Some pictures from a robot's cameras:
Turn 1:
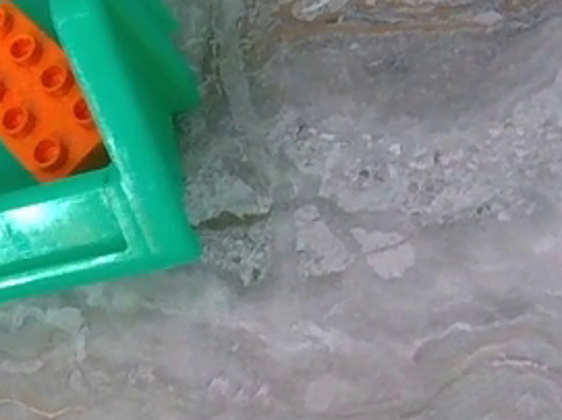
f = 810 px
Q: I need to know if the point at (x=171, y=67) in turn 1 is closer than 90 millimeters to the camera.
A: No
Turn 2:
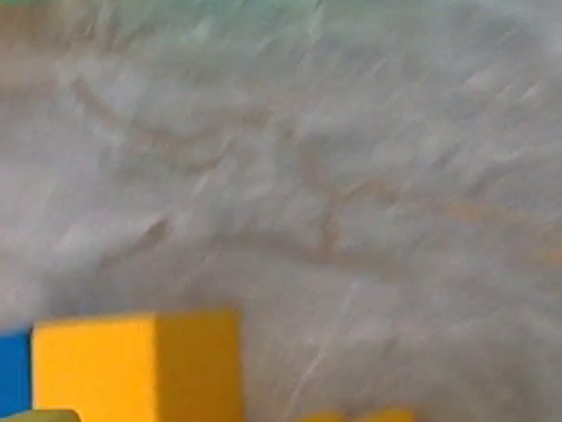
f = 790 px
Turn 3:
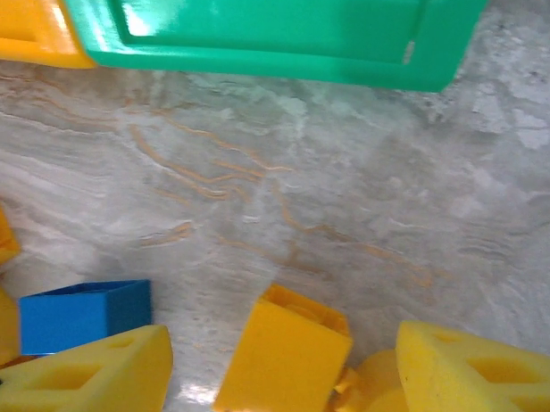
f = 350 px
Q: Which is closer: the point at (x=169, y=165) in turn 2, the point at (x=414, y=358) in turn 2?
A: point at (x=414, y=358) in turn 2
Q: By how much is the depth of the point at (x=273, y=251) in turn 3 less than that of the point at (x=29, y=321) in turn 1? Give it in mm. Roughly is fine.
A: 91
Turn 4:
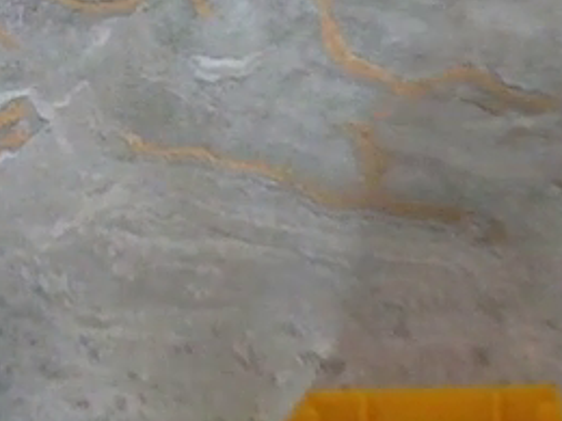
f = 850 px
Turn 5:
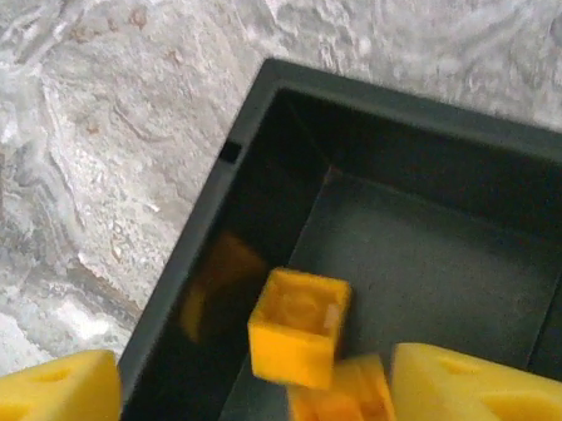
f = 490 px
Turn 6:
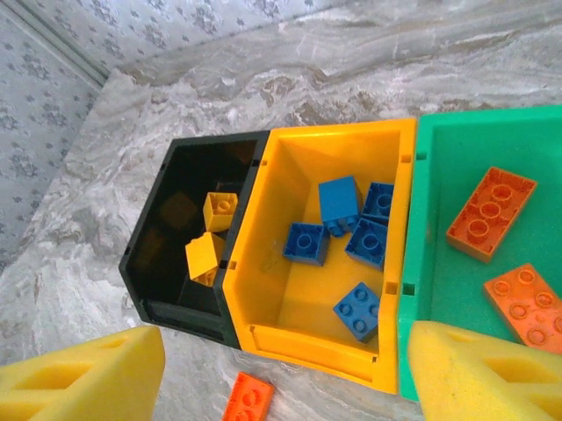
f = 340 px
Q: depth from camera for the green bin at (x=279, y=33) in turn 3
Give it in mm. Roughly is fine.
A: 105
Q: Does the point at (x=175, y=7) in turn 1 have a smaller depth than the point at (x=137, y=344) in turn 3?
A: No
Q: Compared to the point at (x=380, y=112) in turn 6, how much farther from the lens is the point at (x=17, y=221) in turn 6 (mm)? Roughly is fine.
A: 251
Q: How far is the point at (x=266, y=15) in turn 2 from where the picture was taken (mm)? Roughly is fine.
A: 192
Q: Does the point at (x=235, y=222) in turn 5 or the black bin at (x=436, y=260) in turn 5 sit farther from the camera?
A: black bin at (x=436, y=260) in turn 5
